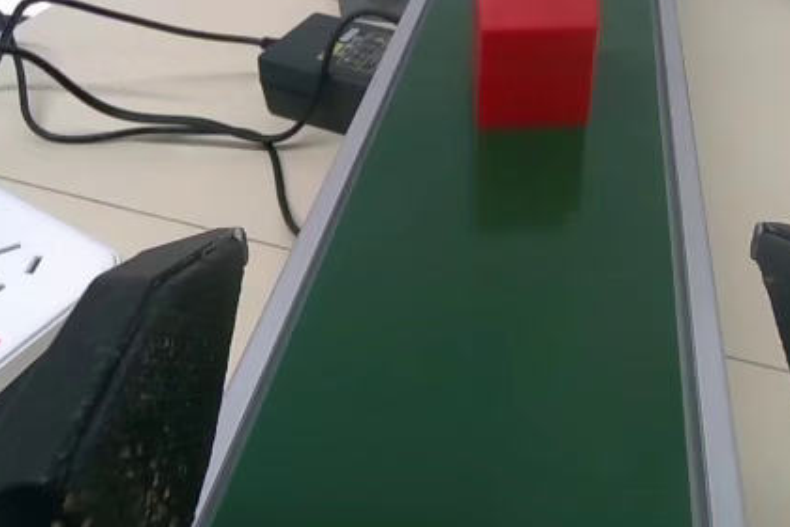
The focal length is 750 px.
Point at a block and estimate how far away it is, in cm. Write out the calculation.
Location: (537, 4)
Endpoints: (475, 3), (599, 2)
Apparent span = √((599 - 475)² + (3 - 2)²) = 124 px
Real span ≈ 3.2 cm
Depth = focal length × real span / apparent span = 750 × 3.2 / 124 = 19.4 cm
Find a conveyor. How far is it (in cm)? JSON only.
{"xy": [480, 369], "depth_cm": 15.0}
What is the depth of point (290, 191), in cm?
31.9
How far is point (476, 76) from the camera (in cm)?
20.5
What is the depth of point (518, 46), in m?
0.195
